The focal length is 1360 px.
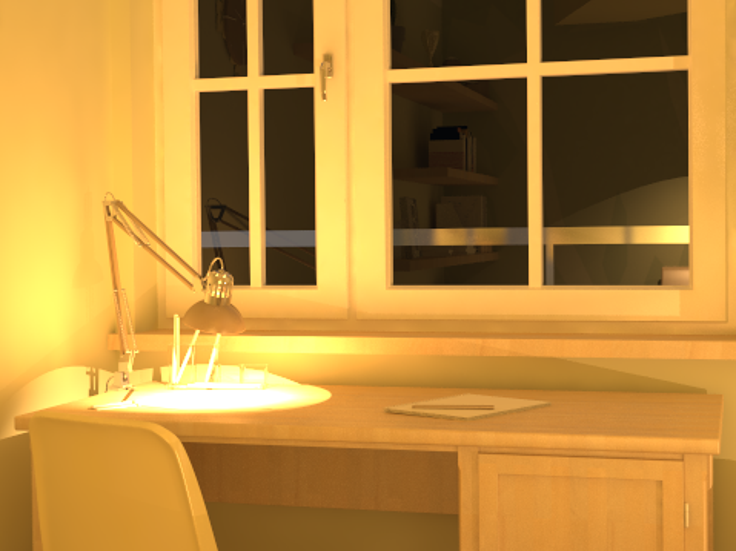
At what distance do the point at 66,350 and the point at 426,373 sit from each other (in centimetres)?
86

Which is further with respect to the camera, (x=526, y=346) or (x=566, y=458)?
(x=526, y=346)

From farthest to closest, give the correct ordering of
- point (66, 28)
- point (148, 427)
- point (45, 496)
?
point (66, 28) > point (45, 496) > point (148, 427)

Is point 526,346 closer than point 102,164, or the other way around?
point 526,346

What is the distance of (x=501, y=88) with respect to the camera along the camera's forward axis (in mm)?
3365

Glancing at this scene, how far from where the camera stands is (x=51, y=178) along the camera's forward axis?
316 centimetres

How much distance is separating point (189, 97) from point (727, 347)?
4.90 feet

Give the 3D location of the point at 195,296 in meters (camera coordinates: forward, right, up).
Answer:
(3.56, -0.45, -0.06)

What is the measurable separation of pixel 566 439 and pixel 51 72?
1499 millimetres

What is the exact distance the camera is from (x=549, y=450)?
2528 millimetres

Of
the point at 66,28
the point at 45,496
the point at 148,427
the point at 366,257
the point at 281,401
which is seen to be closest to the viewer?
the point at 148,427

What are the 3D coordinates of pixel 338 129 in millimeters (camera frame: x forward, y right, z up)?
(3446, -75, 370)

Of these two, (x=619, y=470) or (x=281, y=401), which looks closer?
(x=619, y=470)

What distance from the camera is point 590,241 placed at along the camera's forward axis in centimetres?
332

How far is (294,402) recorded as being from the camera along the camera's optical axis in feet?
9.75

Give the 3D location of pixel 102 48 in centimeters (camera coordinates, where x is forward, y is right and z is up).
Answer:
(341, -67, 57)

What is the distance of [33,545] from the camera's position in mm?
2808

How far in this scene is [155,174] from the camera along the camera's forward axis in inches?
142

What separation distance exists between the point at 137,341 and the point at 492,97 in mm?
1076

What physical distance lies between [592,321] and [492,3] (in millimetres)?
816

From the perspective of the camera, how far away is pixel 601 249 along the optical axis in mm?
3315

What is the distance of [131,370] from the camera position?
3230 millimetres

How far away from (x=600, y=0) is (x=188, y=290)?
1275 mm
